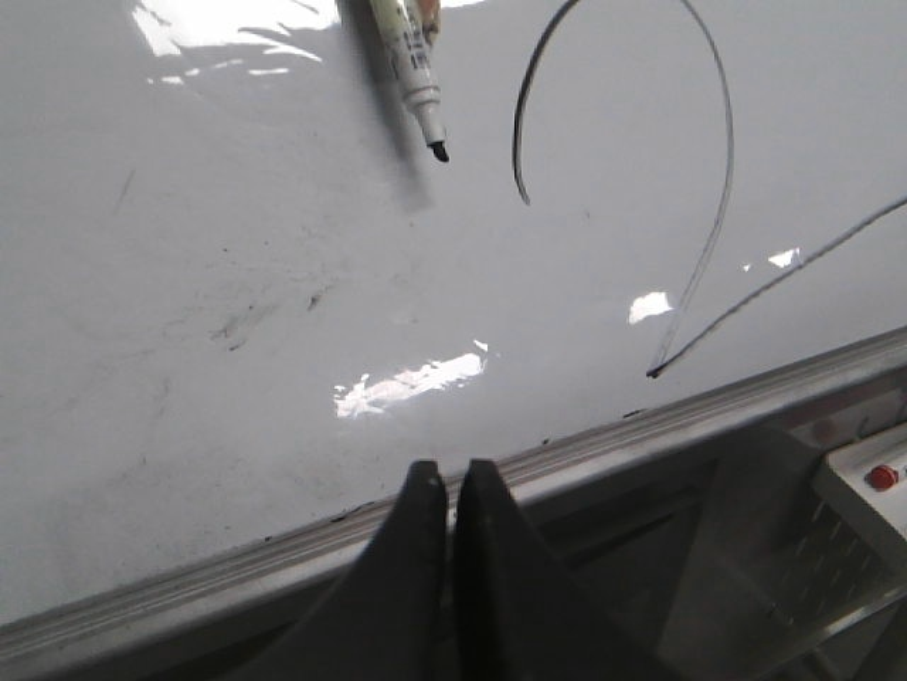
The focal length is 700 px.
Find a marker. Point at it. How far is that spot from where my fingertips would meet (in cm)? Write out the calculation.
Where the fingertips would meet: at (451, 511), depth ≈ 11.6 cm
Marker: at (407, 63), depth ≈ 24.8 cm
Ahead = object depth − fingertip depth = 24.8 − 11.6 = 13.2 cm
Right of the fingertips ≈ -1.6 cm
Down from the fingertips ≈ -12.1 cm
Distance = √(ahead² + right² + down²) = √(13.2² + (-1.6)² + (-12.1)²) = 18.0 cm
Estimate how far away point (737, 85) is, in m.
0.325
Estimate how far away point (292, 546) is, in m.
0.229
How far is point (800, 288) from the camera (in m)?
0.326
